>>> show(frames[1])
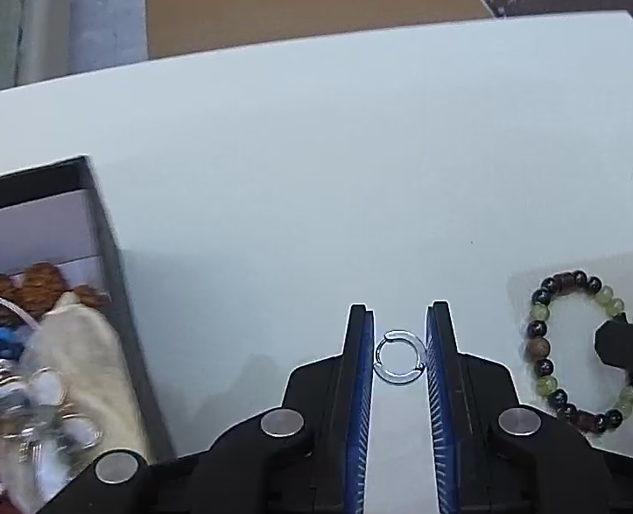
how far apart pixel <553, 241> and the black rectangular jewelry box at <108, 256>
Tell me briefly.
Around 18.4 cm.
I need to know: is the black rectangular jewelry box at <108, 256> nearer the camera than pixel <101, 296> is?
Yes.
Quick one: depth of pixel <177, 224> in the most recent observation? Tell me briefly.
Around 21.0 cm.
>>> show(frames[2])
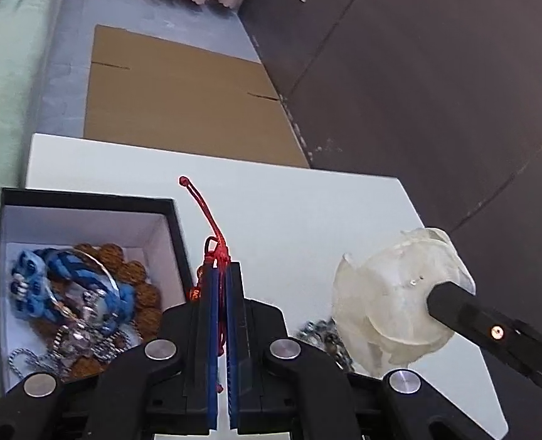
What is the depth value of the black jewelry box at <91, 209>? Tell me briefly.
Estimated at 20.4 cm.
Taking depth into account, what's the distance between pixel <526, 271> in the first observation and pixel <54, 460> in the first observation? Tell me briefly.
Around 19.2 cm, point to point.
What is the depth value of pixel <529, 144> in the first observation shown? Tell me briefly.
That's 25.0 cm.
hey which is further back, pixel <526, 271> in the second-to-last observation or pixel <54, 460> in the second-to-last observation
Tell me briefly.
That's pixel <526, 271> in the second-to-last observation.
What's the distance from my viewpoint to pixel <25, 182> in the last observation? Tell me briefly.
24.3 cm.
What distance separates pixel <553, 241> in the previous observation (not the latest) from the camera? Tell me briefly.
Depth: 22.6 cm.
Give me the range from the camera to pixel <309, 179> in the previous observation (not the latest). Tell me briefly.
22.7 cm.
